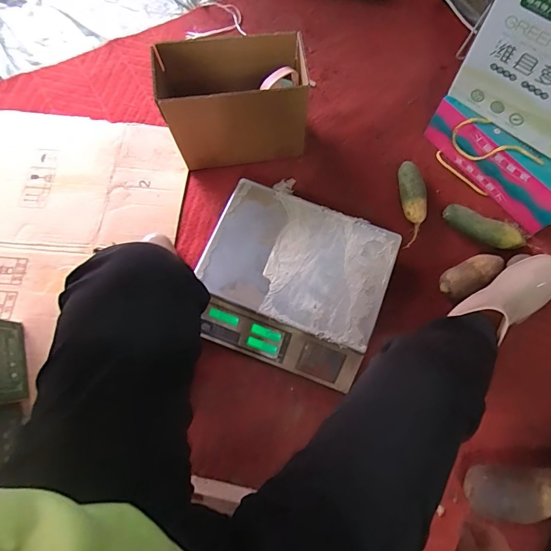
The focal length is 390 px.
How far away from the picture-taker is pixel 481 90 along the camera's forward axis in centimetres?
67.2

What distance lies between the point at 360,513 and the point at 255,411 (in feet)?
1.275

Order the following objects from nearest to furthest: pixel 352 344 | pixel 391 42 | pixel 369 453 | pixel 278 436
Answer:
1. pixel 369 453
2. pixel 352 344
3. pixel 278 436
4. pixel 391 42

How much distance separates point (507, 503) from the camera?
0.644 meters

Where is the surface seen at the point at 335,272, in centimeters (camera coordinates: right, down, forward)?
(11.2, -0.8, 70.1)

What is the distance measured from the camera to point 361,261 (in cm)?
70.3

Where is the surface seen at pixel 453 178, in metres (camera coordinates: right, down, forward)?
(0.419, -0.227, 0.842)

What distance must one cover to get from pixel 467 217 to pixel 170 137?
70.0 cm

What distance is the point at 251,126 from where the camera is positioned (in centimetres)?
74.3

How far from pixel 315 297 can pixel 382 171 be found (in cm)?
35.3

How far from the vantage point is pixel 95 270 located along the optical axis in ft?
1.215

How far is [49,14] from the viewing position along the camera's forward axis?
1070 millimetres

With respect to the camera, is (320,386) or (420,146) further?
(420,146)

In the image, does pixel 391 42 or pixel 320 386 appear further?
pixel 391 42

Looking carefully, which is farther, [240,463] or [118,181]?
[118,181]

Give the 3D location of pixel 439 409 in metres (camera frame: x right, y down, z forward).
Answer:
(0.170, 0.135, 0.397)

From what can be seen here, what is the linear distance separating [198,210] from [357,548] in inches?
26.25

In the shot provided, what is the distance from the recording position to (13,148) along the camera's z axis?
927mm

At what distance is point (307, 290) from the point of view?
2.282 ft

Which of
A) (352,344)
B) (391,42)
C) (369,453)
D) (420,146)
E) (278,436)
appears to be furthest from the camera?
(391,42)

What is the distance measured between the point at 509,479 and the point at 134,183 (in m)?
0.920

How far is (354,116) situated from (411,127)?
5.52 inches

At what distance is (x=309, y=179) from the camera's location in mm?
849
